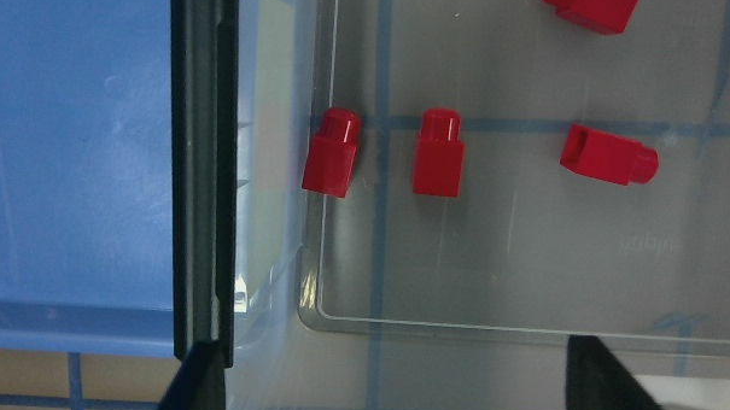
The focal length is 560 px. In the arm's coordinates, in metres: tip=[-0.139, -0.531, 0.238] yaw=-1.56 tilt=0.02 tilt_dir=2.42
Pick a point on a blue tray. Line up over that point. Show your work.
Blue tray: pixel (64, 111)
Where the gripper would land: (373, 183)
Error right in the image ≈ -0.223 m
Error up in the image ≈ 0.057 m
Image right, in the arm's axes = (cos(yaw), sin(yaw)) = (cos(-1.56), sin(-1.56)) = (0.011, -1.000)
Image up, in the arm's axes = (-sin(yaw), cos(yaw)) = (1.000, 0.011)
Move = error right · image right + error up · image up = -0.223 · (0.011, -1.000) + 0.057 · (1.000, 0.011) = (0.055, 0.224) m
Goal = tip + move = (-0.139, -0.531) + (0.055, 0.224) = (-0.084, -0.307) m
Length of the move = √(0.055² + 0.224²) = 0.231 m
Lined up already (within 0.02 m)? 0.231 ≥ 0.02, so no
